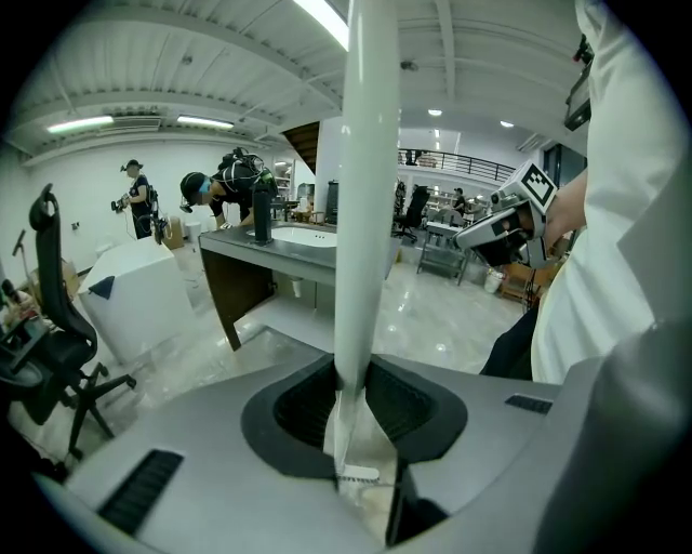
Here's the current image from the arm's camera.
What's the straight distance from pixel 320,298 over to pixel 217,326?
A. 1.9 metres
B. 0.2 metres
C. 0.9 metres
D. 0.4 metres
C
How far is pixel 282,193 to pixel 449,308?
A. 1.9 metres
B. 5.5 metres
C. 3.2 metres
B
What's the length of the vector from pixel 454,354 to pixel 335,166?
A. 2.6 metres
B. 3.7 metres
B
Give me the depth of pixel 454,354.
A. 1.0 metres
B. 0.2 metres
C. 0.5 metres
A
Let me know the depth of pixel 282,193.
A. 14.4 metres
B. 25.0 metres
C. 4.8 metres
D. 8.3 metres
C
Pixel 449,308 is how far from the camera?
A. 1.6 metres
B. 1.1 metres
A
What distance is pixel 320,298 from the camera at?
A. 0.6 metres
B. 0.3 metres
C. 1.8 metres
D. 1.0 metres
D
